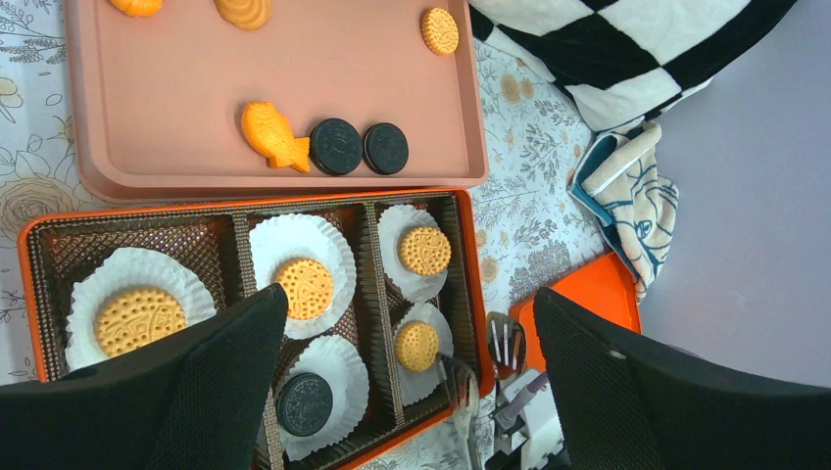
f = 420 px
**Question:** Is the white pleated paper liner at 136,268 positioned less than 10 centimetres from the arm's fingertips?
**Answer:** no

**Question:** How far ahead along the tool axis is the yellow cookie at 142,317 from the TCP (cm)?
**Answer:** 4.9 centimetres

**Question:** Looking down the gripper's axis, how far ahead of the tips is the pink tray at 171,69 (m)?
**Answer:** 0.187 metres

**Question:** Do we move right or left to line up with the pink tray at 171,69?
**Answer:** left

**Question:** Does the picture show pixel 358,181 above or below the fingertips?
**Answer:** above

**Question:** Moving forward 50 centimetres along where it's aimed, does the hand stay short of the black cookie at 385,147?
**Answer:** no

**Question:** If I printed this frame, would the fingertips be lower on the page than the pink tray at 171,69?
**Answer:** yes

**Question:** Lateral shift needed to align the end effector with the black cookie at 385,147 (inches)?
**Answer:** left by 1.0 inches

